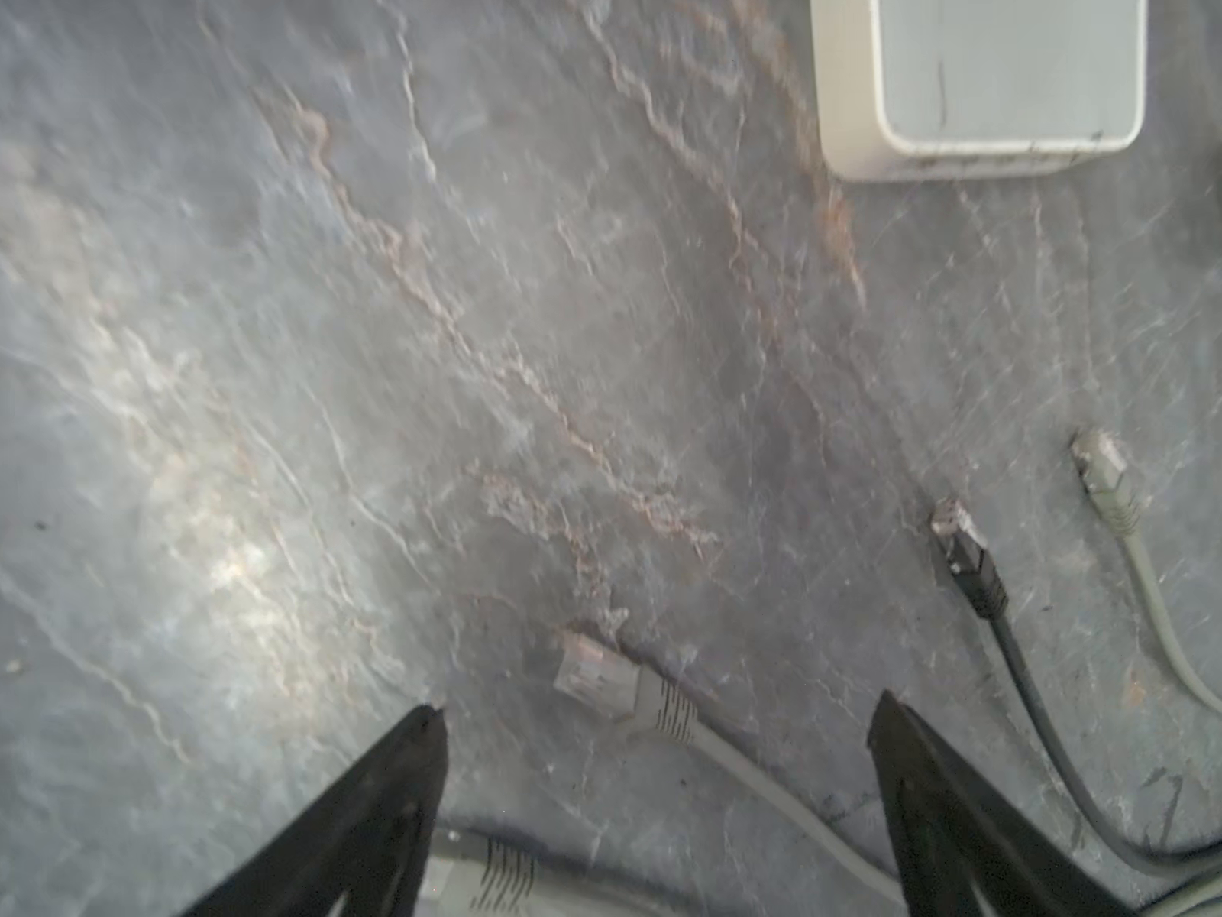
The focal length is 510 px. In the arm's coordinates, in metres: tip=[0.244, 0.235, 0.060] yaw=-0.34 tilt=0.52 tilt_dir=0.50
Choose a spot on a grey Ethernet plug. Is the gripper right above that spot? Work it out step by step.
Grey Ethernet plug: pixel (592, 675)
Spot straight below the gripper: (591, 627)
Error right in the picture ≈ 0.000 m
Error up in the picture ≈ -0.012 m
Picture right, in the arm's axes = (cos(yaw), sin(yaw)) = (cos(-0.34), sin(-0.34)) = (0.943, -0.333)
Picture up, in the arm's axes = (-sin(yaw), cos(yaw)) = (0.333, 0.943)
Move = error right × picture right + error up × picture up = 0.000 × (0.943, -0.333) + (-0.012) × (0.333, 0.943) = (-0.004, -0.011) m
Goal = tip + move = (0.244, 0.235) + (-0.004, -0.011) = (0.240, 0.224) m
Distance to move = √((-0.004)² + (-0.011)²) = 0.012 m
Lined up (within 0.02 m)? 0.012 < 0.02, so yes
